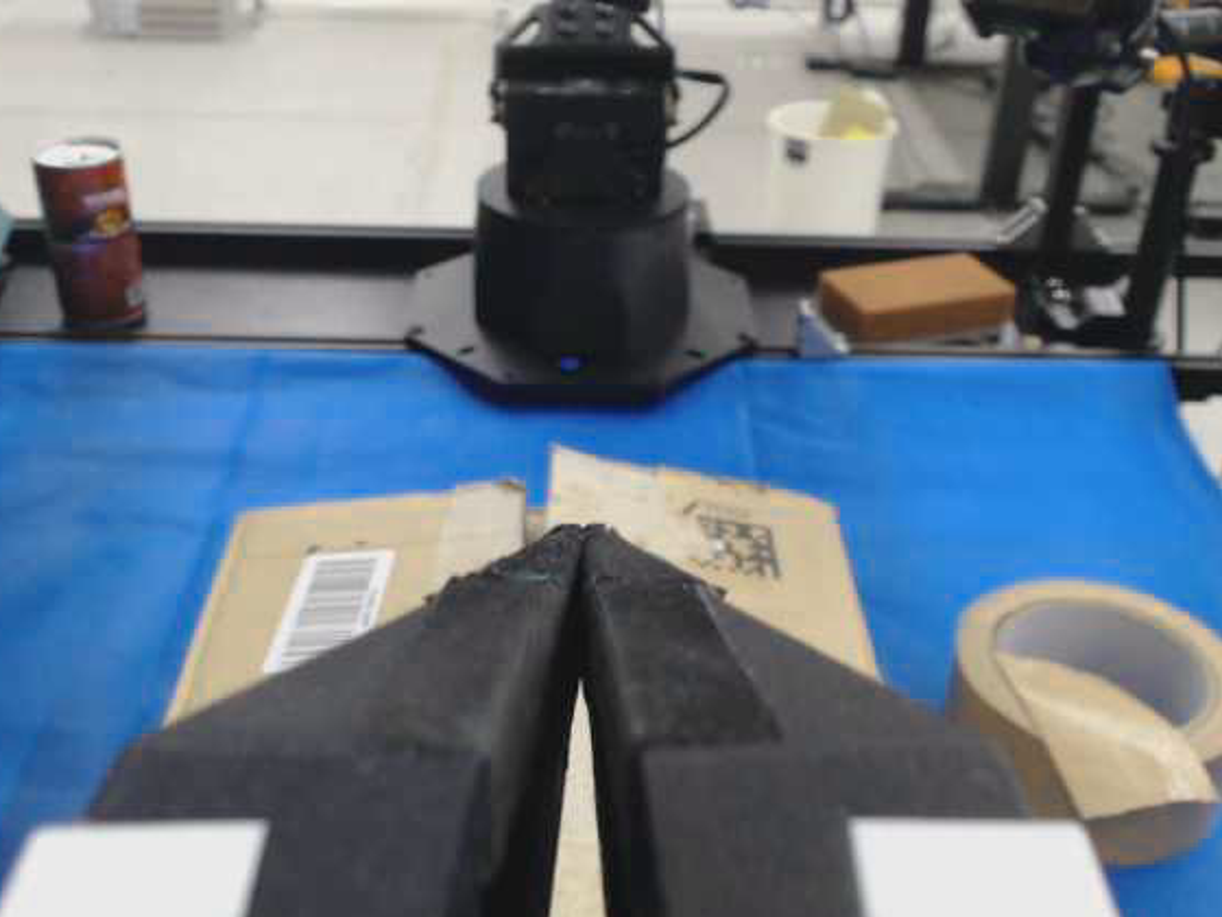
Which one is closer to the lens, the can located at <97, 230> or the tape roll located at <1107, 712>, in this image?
tape roll
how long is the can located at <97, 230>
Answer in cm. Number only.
11.4
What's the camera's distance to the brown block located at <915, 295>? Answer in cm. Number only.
82.4
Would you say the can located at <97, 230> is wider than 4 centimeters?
yes
